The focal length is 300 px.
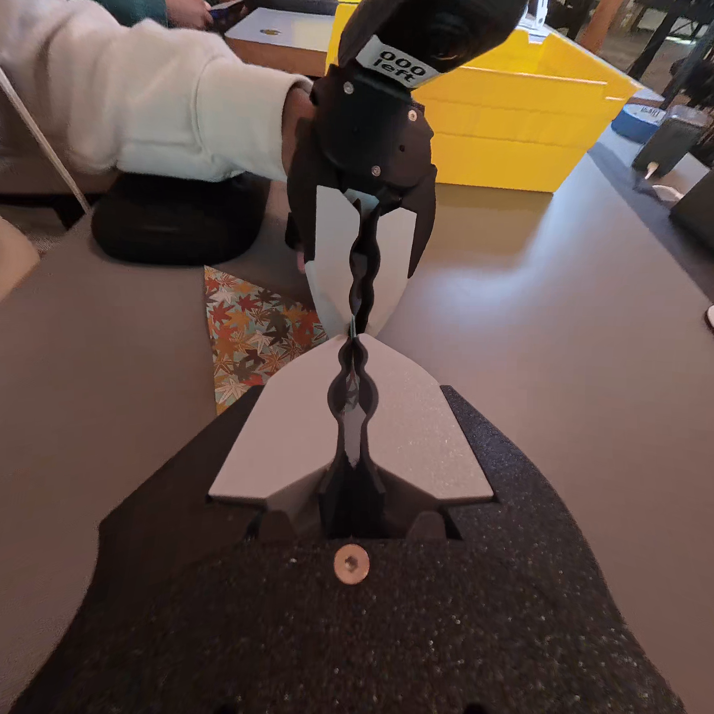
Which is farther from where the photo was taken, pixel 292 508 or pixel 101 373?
pixel 101 373

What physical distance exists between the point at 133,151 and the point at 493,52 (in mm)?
461

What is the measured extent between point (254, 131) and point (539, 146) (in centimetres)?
28.9

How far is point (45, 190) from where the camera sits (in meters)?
0.330

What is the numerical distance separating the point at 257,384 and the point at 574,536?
16.7 centimetres

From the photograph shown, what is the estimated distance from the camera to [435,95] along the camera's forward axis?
27.3 cm

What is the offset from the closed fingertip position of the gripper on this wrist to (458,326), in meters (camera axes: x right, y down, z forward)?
(0.080, -0.015, 0.086)

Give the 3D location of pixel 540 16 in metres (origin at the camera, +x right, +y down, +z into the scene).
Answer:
(0.460, -0.855, 0.751)

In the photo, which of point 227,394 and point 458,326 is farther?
point 458,326

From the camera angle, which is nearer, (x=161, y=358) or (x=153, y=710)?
(x=153, y=710)

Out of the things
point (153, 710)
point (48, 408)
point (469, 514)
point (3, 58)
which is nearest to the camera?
point (153, 710)

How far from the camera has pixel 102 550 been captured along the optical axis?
0.124m

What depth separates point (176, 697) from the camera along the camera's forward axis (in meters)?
0.037

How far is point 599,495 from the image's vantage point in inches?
6.64

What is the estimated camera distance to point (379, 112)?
168 mm

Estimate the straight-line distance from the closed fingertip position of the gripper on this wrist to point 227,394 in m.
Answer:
0.090

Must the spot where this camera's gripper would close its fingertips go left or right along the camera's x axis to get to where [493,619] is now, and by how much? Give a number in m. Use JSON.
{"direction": "right", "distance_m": 0.022}

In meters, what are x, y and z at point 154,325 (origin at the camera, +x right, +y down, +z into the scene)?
(-0.137, -0.022, 0.203)

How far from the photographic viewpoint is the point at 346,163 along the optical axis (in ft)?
0.536

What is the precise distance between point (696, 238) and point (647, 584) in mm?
388

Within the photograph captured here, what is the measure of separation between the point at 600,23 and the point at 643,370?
15.630 ft

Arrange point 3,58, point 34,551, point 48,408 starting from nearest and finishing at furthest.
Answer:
point 34,551 → point 48,408 → point 3,58

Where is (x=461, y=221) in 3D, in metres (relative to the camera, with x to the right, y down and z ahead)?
(0.108, -0.141, 0.311)

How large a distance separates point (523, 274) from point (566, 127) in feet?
0.543

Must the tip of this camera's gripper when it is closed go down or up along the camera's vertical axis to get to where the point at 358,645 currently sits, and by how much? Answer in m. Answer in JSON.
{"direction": "down", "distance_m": 0.048}

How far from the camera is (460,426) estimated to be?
0.268 feet

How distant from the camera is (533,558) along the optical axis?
0.055 metres
